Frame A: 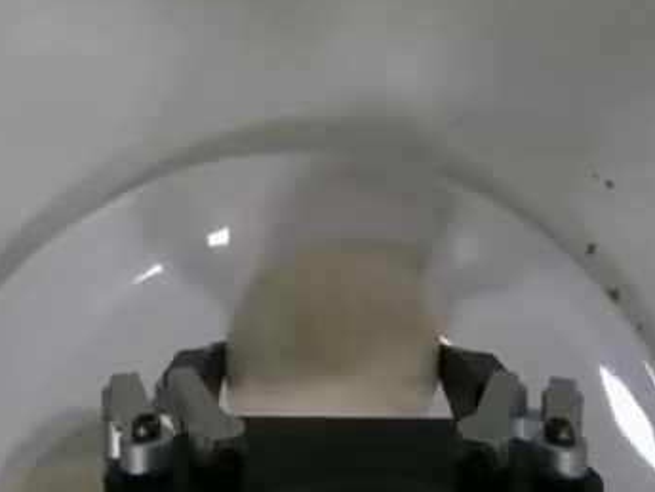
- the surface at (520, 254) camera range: 266 millimeters.
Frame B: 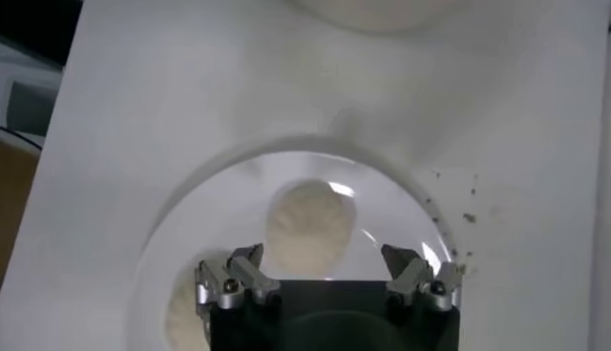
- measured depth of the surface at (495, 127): 340 millimeters.
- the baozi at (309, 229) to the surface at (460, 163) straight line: 176 millimeters.
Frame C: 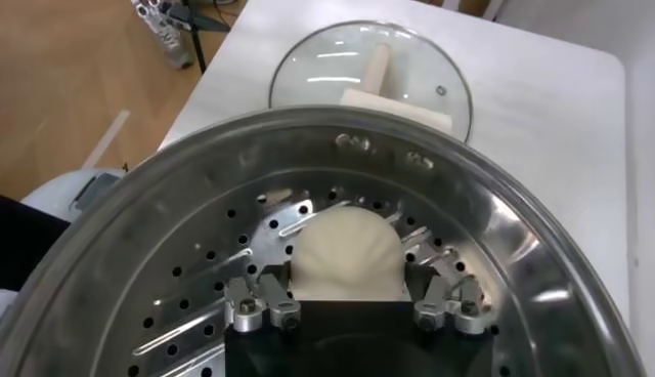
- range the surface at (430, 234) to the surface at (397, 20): 423 millimeters.
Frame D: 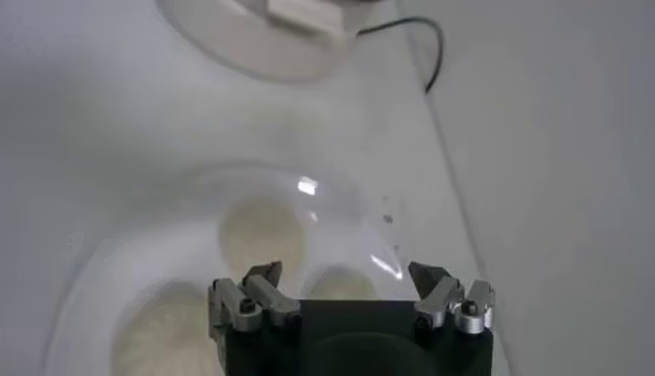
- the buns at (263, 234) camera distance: 333 millimeters.
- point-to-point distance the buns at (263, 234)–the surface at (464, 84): 424 millimeters.
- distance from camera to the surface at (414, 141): 480 millimeters.
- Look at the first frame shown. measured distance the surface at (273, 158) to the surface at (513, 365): 133 millimeters.
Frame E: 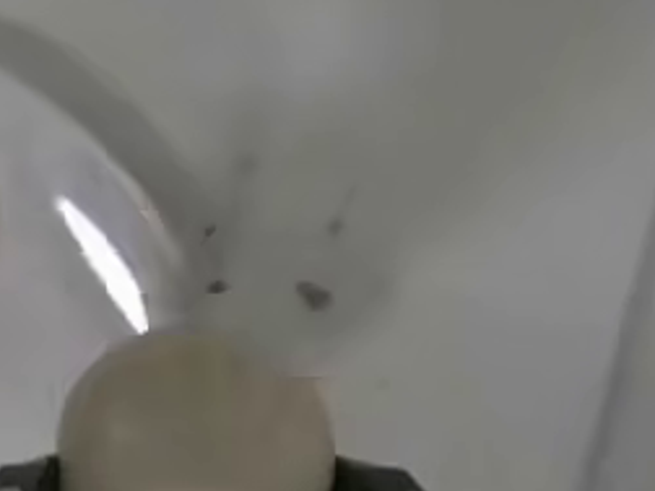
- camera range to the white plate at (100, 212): 325 millimeters.
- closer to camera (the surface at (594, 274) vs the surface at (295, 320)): The surface at (295, 320).
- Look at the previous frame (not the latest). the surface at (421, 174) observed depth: 463 millimeters.
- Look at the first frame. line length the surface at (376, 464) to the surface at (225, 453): 35 millimeters.
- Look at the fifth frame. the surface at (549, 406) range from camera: 424 millimeters.
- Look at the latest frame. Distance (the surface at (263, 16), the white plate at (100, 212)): 114 millimeters.
